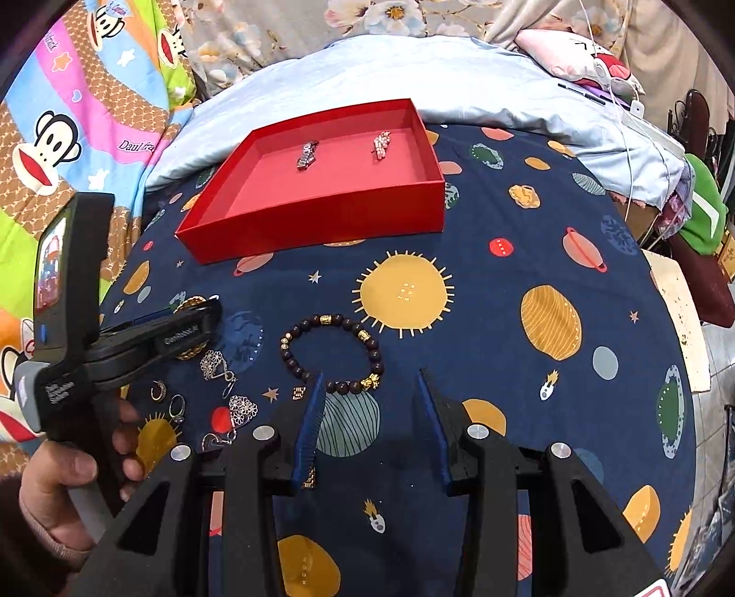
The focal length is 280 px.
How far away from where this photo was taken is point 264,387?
0.181 meters

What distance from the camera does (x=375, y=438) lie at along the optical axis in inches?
6.00

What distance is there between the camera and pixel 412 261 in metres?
0.213

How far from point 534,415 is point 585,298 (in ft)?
0.339

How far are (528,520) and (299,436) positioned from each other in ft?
0.458

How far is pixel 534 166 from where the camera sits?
270mm

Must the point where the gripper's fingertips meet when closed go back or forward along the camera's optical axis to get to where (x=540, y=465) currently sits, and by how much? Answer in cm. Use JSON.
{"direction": "back", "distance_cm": 6.5}

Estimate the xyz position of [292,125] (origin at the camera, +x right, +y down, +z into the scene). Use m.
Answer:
(-0.112, -0.270, 0.345)

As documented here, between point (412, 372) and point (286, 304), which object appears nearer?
point (412, 372)

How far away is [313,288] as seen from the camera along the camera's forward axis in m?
0.216

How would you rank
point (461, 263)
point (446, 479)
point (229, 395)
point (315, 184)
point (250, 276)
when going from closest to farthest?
point (446, 479) < point (229, 395) < point (461, 263) < point (250, 276) < point (315, 184)

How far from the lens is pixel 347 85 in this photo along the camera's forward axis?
1.467 feet

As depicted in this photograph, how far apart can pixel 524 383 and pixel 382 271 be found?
0.128 m

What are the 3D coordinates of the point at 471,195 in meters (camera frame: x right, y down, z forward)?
(0.098, -0.109, 0.247)

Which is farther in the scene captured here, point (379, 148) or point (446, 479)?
point (379, 148)

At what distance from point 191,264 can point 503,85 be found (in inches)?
24.71

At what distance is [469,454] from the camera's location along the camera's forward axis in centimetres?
7.1

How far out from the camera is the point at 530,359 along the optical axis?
0.522 feet

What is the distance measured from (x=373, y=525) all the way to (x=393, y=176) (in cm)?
30.8

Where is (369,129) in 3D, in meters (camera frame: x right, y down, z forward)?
(0.001, -0.260, 0.352)

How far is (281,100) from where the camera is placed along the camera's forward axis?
18.02 inches

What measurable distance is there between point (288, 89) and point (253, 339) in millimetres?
651

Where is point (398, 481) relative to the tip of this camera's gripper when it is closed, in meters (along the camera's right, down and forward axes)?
(0.015, 0.059, 0.007)

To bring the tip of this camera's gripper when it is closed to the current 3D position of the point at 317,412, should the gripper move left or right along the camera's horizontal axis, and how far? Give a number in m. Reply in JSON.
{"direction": "left", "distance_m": 0.020}

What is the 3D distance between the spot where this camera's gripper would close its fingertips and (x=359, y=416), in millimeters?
42

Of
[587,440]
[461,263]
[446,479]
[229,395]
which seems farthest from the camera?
[461,263]
